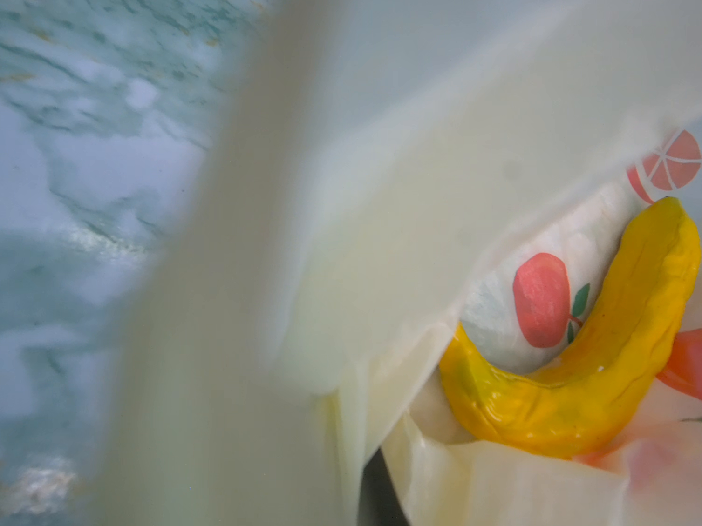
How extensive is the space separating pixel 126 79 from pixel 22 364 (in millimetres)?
76

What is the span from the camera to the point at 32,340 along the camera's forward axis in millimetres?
79

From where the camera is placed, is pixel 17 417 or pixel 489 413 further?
pixel 489 413

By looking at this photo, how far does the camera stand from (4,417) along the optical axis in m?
0.078

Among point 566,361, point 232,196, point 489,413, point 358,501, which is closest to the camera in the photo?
point 358,501

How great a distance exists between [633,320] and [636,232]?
0.053m

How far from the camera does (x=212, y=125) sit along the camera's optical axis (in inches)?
3.79

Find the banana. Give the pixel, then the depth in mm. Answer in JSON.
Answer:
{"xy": [608, 369], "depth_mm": 138}

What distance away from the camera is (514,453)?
11.3 cm

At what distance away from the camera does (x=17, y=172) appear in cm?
7.7

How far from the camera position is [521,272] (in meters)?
0.152

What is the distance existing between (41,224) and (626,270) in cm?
23.8

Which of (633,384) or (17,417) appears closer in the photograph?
(17,417)

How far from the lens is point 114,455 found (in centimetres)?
8.7

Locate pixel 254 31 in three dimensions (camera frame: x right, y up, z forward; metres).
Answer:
(-0.033, 0.074, 0.101)

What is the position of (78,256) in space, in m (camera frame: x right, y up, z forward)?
(-0.073, 0.002, 0.083)

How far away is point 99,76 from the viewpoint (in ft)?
0.275

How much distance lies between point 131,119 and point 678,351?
0.792ft
